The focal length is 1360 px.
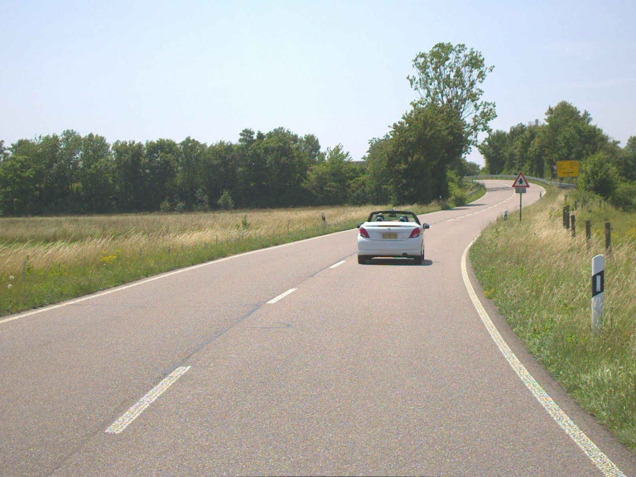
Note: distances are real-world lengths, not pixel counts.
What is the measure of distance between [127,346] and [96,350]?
53cm

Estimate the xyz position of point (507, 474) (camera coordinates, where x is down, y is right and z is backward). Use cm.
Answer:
(138, 111, -800)

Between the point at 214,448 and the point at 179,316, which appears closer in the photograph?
the point at 214,448

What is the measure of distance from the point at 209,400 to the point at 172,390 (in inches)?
30.7

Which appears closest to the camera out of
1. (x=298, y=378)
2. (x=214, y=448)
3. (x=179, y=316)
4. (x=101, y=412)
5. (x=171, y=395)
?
(x=214, y=448)

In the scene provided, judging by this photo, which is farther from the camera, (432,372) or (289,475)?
(432,372)

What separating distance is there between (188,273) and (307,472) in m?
21.9

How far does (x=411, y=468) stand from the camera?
8.22 m

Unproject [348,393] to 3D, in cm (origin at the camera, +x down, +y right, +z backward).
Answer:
(128, 25, -1134)

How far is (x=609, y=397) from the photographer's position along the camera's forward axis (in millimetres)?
10553

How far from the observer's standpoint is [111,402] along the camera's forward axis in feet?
35.4

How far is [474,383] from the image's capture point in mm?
12077

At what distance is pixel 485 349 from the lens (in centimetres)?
1477

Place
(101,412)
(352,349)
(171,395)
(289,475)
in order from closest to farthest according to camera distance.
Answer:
(289,475) → (101,412) → (171,395) → (352,349)

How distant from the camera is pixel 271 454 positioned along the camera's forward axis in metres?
8.51

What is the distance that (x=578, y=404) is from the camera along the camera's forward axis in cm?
1085

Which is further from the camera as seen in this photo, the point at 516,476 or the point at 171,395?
the point at 171,395

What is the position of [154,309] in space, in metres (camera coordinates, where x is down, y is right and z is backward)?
(1.04, -2.44, -20.35)

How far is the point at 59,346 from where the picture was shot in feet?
49.0

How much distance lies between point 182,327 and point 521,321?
4.34m

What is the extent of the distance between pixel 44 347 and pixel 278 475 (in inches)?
288

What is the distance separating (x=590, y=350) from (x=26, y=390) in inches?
196

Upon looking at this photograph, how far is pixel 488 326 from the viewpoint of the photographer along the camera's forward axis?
17.5 m
